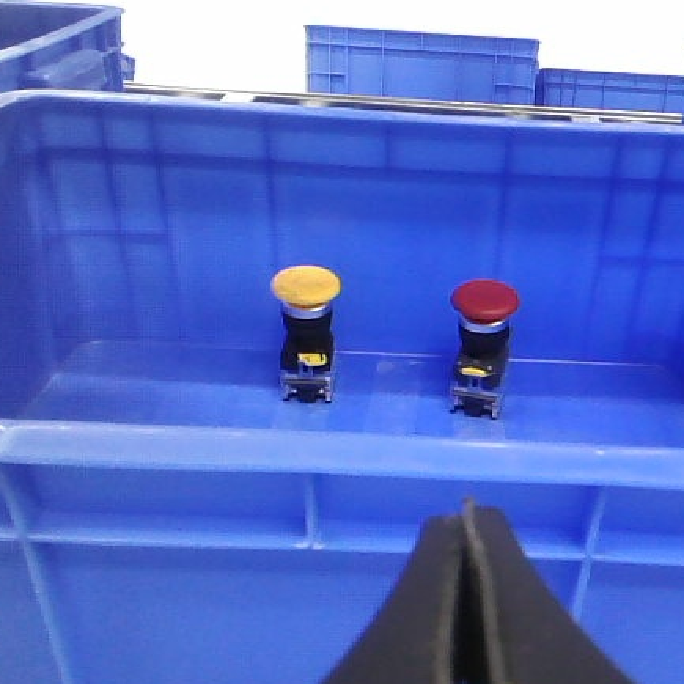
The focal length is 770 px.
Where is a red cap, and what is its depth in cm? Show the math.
Pixel: (483, 299)
Edge pixels: (452, 301), (519, 301)
Size in the image = 519 − 452 = 67 px
Actual size ≈ 3.8 cm
Depth = focal length × actual size ÷ size in the image = 770 × 3.8 ÷ 67 = 43.7 cm
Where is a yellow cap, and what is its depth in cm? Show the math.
Pixel: (308, 286)
Edge pixels: (271, 286), (340, 286)
Size in the image = 340 − 271 = 69 px
Actual size ≈ 3.8 cm
Depth = focal length × actual size ÷ size in the image = 770 × 3.8 ÷ 69 = 42.4 cm
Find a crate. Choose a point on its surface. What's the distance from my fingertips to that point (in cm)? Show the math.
Where the fingertips would meet: pixel (469, 572), depth ≈ 11.7 cm
Crate: pixel (351, 62), depth ≈ 140.2 cm
Forward = object depth − fingertip depth = 140.2 − 11.7 = 128.5 cm
Right of the fingertips ≈ -18.0 cm
Down from the fingertips ≈ -56.8 cm
Distance = √(forward² + right² + down²) = √(128.5² + (-18.0)² + (-56.8)²) = 141.6 cm
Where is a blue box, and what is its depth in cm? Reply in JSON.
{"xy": [620, 95], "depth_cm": 160.5}
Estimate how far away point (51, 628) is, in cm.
20.2
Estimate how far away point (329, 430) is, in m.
0.452
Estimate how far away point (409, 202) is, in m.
0.463
